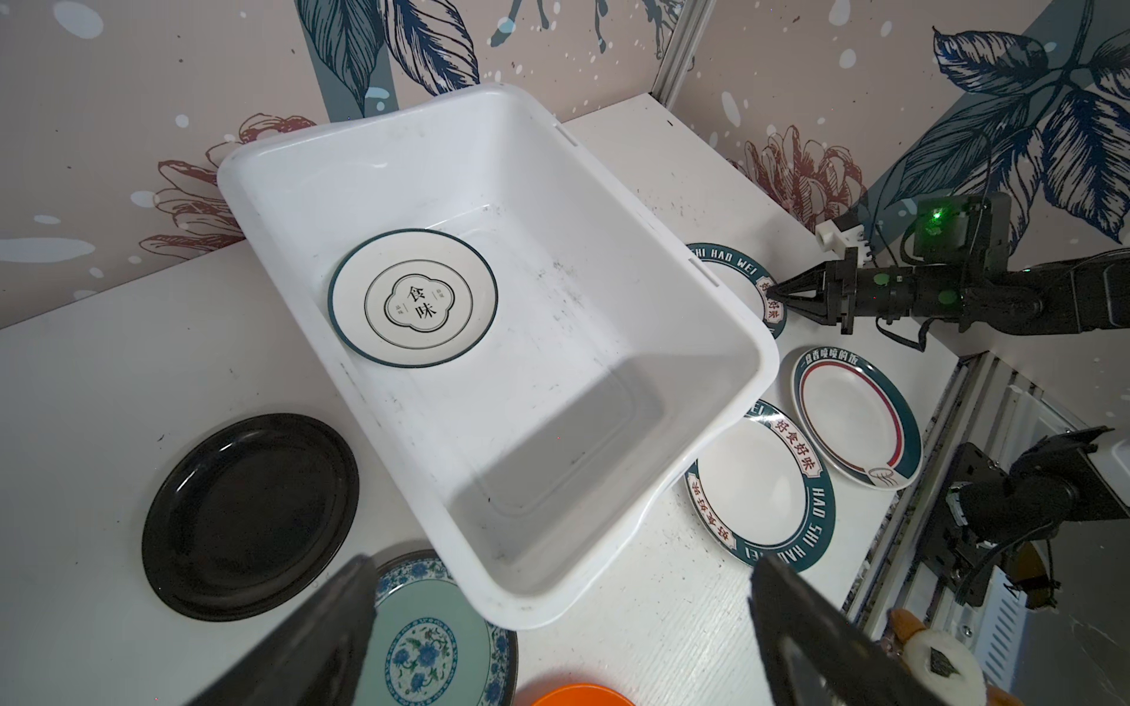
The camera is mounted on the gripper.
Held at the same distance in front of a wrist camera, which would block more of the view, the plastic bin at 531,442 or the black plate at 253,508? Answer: the plastic bin
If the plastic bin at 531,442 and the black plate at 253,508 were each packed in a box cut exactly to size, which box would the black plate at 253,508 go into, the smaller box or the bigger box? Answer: the smaller box
